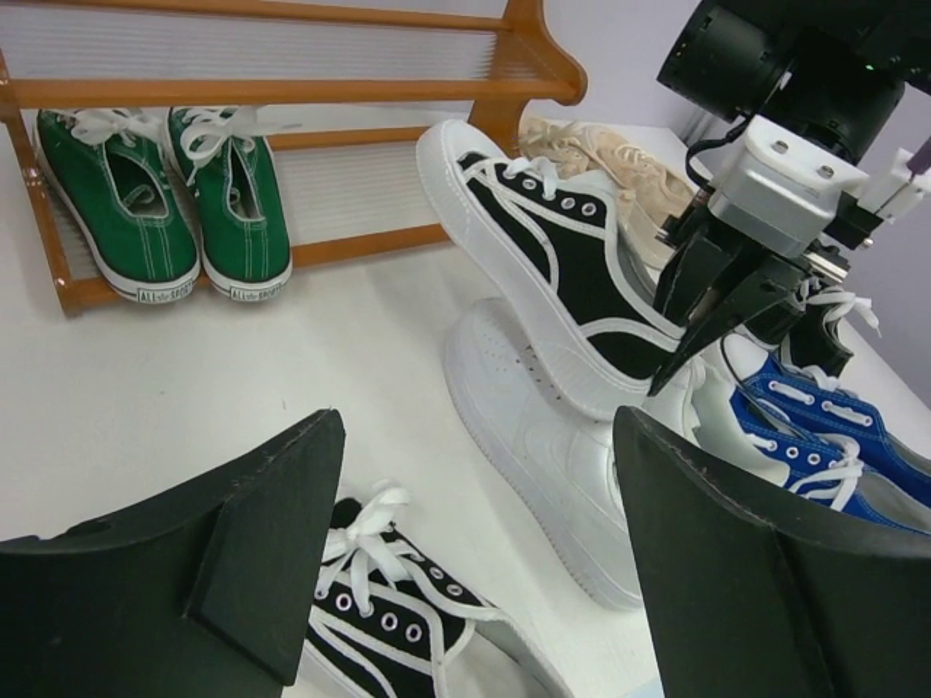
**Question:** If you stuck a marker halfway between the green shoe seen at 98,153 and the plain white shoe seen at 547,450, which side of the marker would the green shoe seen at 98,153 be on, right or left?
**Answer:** left

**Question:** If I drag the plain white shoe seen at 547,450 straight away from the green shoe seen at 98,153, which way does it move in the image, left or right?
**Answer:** right

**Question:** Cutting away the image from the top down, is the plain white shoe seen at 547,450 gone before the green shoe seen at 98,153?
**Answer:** no

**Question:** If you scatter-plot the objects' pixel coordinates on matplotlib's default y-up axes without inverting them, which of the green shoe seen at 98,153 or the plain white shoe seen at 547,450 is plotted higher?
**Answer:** the plain white shoe

